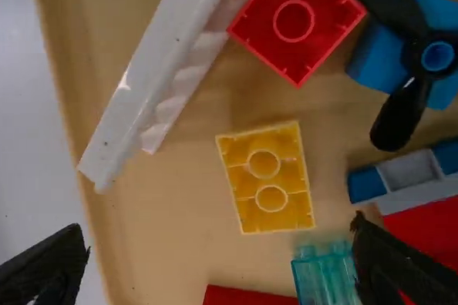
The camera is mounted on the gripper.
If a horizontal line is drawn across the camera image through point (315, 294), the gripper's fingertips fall above it.
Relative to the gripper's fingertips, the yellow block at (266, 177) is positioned 0.02 metres right, 0.00 metres up and 0.03 metres forward.
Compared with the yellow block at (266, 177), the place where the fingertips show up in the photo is lower.
